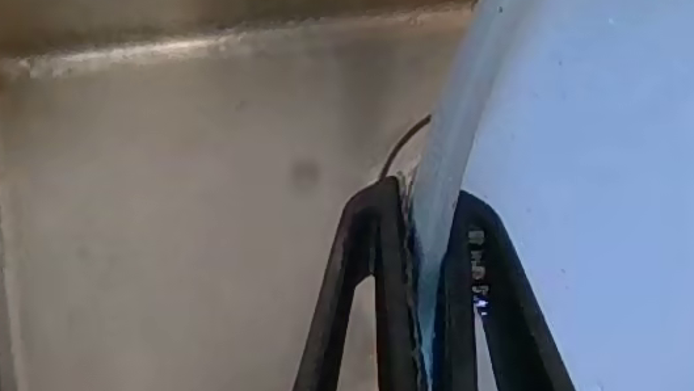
* **camera range to point column 249, row 158:** 41 centimeters.
* **closest to lens, point column 75, row 137 or point column 604, row 316:** Point column 604, row 316.
* **depth reading for point column 630, row 198:** 16 centimeters.
* **viewer distance to point column 562, row 249:** 16 centimeters.
